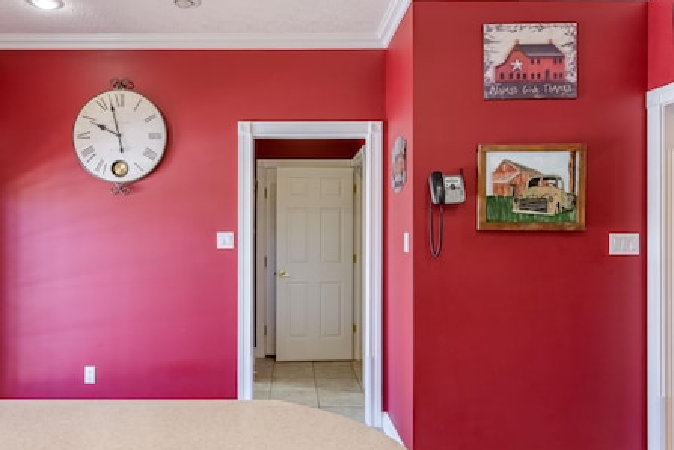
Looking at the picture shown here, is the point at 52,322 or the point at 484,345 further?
the point at 52,322

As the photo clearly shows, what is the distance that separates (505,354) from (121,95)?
2663 millimetres

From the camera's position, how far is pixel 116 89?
311 centimetres

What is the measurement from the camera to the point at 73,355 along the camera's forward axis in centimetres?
310

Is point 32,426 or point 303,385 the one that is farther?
point 303,385

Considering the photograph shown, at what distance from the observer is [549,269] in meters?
2.64

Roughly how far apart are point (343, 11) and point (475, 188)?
1.21 meters

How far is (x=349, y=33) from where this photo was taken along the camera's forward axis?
125 inches

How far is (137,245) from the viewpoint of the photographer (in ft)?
10.3

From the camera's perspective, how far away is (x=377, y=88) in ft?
10.8

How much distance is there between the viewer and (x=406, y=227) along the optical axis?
276 centimetres

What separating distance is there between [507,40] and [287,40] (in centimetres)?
130

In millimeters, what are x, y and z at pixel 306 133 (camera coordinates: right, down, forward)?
(-200, -586, 3279)

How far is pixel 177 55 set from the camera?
10.4ft

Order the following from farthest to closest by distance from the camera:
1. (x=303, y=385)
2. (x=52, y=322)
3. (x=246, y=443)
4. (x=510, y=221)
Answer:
(x=303, y=385), (x=52, y=322), (x=510, y=221), (x=246, y=443)

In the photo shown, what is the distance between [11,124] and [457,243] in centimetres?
279

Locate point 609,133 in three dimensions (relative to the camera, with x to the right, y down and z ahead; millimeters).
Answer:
(1334, -451, 2661)

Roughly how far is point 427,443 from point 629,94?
199 centimetres

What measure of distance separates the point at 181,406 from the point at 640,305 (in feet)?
7.96

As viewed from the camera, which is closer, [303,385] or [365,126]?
[365,126]

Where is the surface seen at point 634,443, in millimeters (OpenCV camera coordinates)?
(1469, 1086, 2713)

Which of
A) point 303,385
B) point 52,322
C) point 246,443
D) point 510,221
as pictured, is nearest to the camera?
point 246,443

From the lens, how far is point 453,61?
260 centimetres
